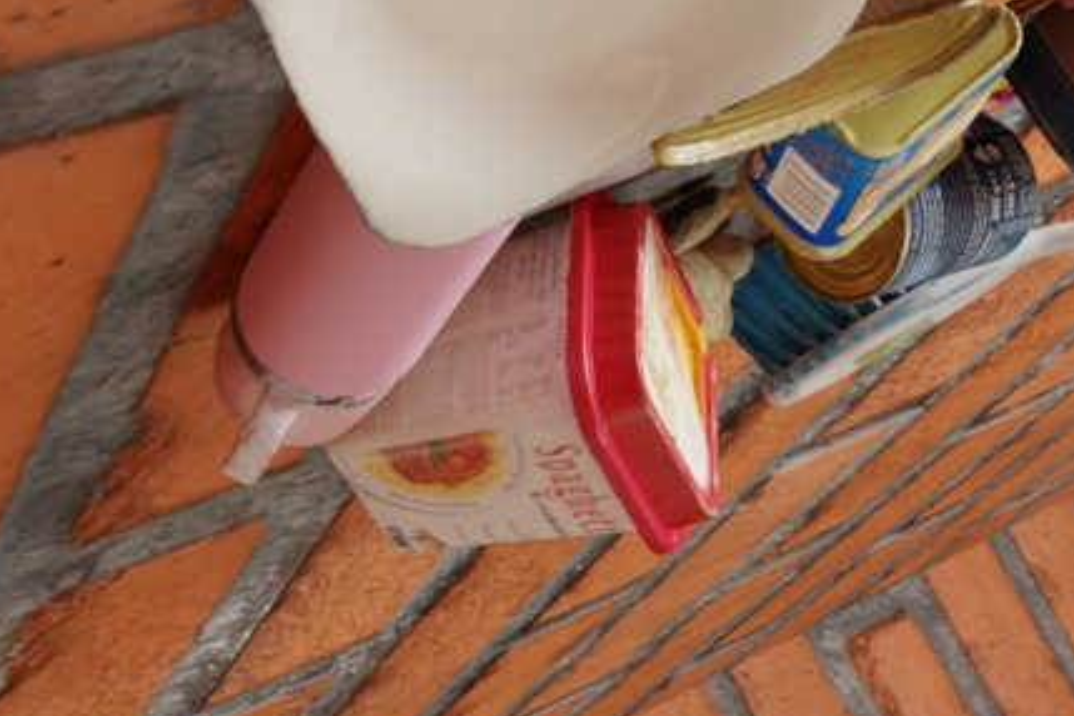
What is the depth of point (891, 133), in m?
0.866
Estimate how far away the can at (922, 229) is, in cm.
104.5
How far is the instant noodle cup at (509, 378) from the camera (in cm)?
86.2
